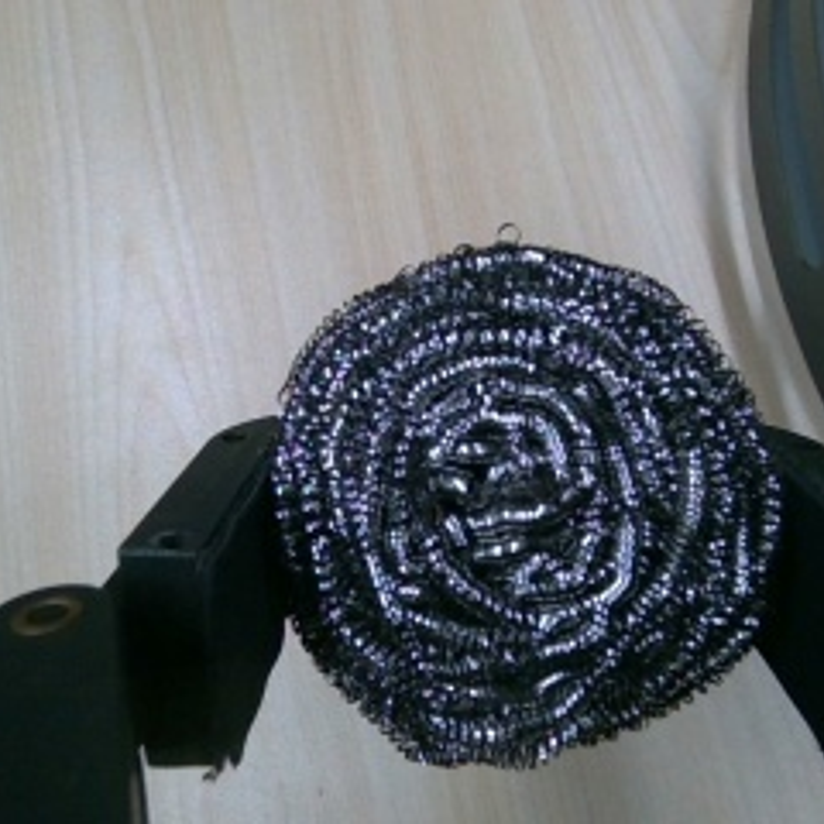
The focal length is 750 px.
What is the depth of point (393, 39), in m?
0.21
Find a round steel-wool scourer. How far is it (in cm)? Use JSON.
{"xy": [530, 489], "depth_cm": 7.8}
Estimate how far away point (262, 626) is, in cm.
8.2
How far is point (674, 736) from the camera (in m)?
0.17
